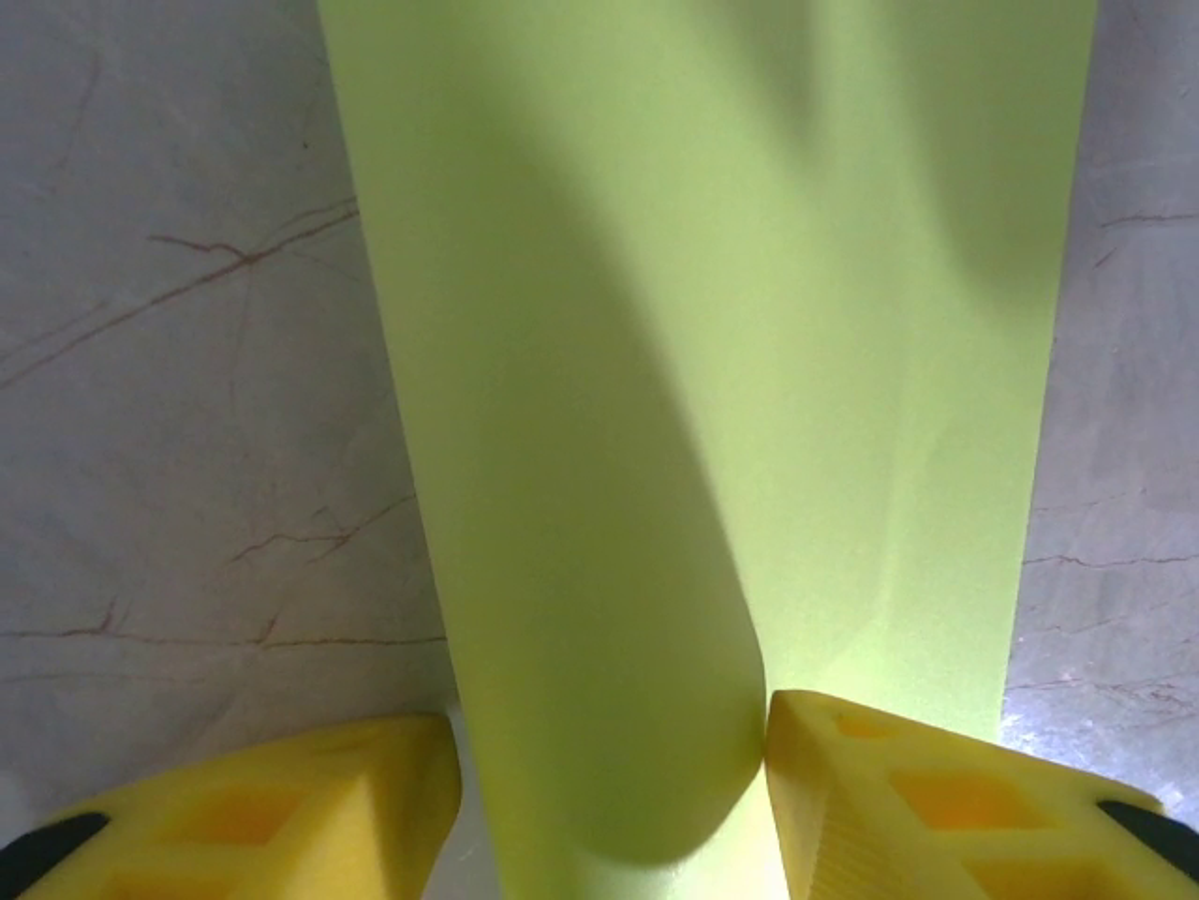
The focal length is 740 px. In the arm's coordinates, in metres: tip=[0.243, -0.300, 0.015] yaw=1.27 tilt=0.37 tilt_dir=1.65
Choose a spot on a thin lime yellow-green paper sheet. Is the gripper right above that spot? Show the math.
Thin lime yellow-green paper sheet: pixel (714, 257)
Where the gripper would land: (595, 731)
Error right in the image ≈ 0.014 m
Error up in the image ≈ 0.058 m
Image right, in the arm's axes = (cos(yaw), sin(yaw)) = (cos(1.27), sin(1.27)) = (0.296, 0.955)
Image up, in the arm's axes = (-sin(yaw), cos(yaw)) = (-0.955, 0.296)
Move = error right · image right + error up · image up = 0.014 · (0.296, 0.955) + 0.058 · (-0.955, 0.296) = (-0.051, 0.031) m
Goal = tip + move = (0.243, -0.300) + (-0.051, 0.031) = (0.192, -0.269) m
Length of the move = √((-0.051)² + 0.031²) = 0.060 m
Lined up (within 0.02 m)? 0.060 ≥ 0.02, so no
